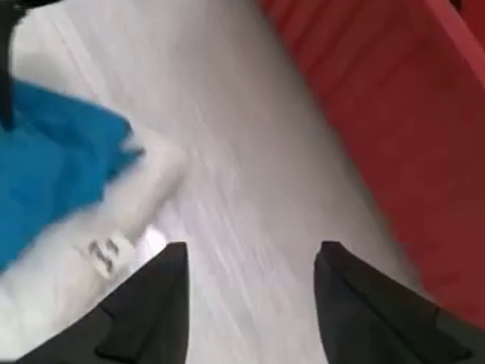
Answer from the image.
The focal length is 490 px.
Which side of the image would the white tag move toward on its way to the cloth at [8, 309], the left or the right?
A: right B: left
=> B
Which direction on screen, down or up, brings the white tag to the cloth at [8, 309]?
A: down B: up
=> A
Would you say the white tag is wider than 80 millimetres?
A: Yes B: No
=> B
